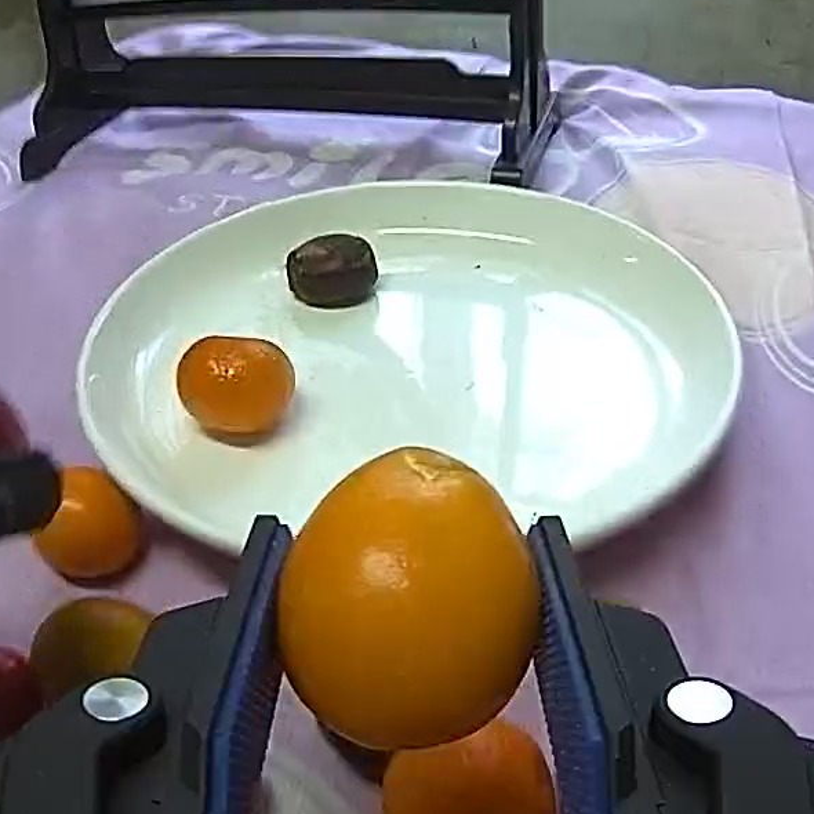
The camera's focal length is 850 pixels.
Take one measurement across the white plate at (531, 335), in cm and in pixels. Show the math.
Actual size ≈ 25.0 cm
Edges: (78, 370), (740, 357)
Size in pixels = √((740 - 78)² + (370 - 357)²) = 662 px
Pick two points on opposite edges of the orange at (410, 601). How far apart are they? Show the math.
Actual size ≈ 3.4 cm
Edges: (286, 667), (524, 542)
Size in pixels = √((524 - 286)² + (667 - 542)²) = 269 px
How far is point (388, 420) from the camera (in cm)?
32.1
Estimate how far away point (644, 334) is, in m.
0.350
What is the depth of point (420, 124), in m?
0.564
